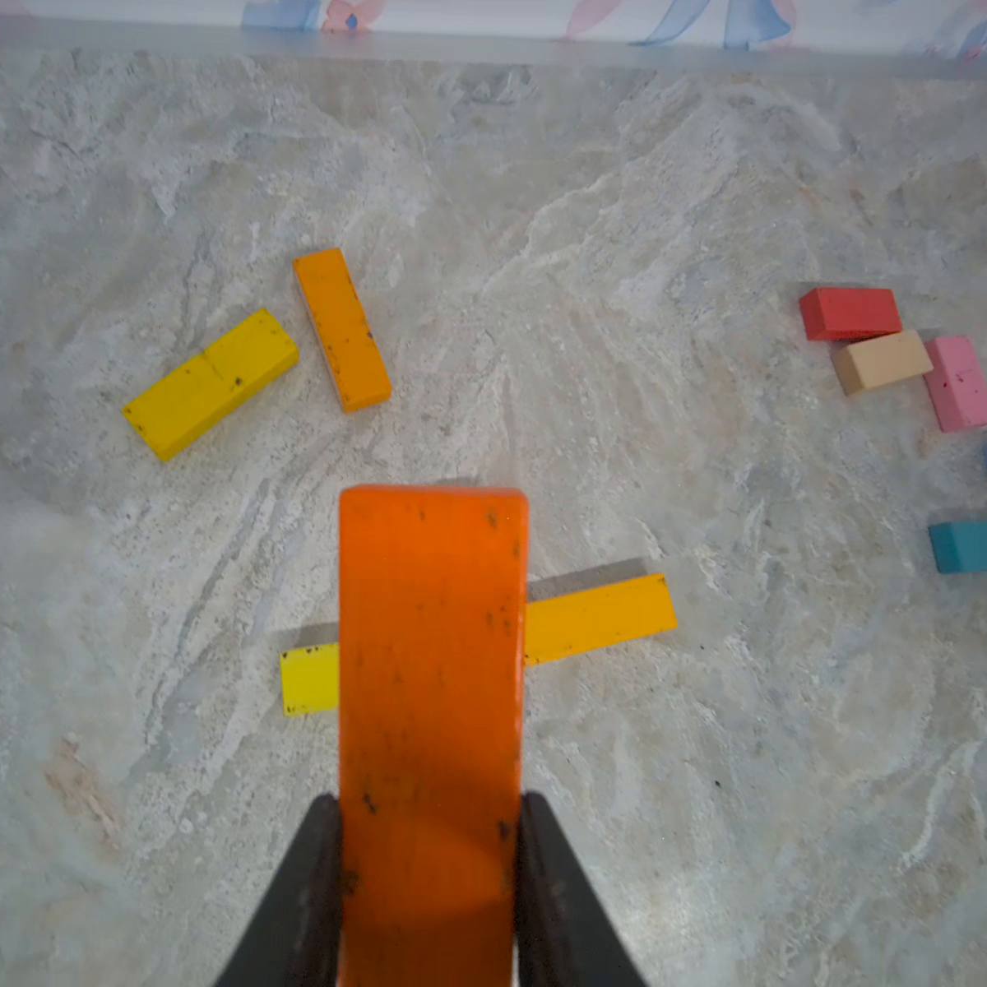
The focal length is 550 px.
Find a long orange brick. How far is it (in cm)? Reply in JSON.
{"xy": [432, 649], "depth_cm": 8.4}
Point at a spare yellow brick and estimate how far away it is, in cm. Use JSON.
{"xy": [211, 382], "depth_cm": 28.6}
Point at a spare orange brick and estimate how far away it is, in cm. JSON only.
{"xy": [342, 328], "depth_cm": 30.5}
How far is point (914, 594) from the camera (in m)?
0.347
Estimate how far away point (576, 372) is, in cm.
34.0
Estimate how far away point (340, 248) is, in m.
0.316
